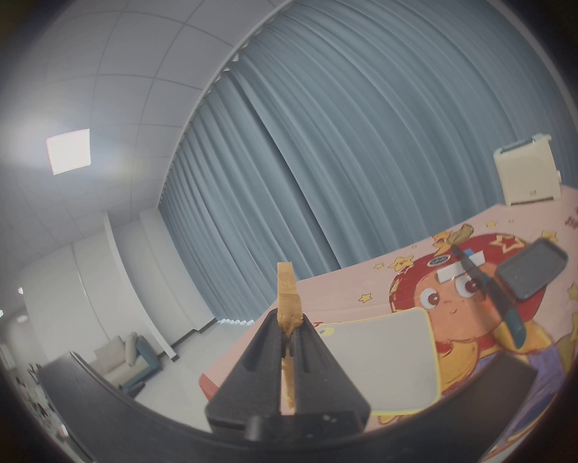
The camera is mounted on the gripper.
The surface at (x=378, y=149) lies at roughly 0.80m from the camera.
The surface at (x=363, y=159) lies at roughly 0.87m from the camera.
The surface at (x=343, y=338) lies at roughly 0.27m from the camera.
